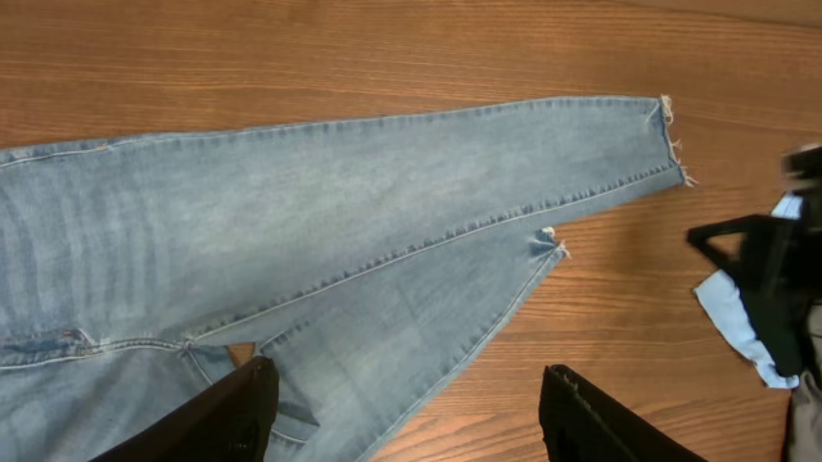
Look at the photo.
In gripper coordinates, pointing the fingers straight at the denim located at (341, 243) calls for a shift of 8.0 centimetres to the left and 14.6 centimetres down.
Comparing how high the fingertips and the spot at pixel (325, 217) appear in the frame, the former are lower.
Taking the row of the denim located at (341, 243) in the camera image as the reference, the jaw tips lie below it.
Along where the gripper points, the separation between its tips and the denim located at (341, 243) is 34.5 centimetres.
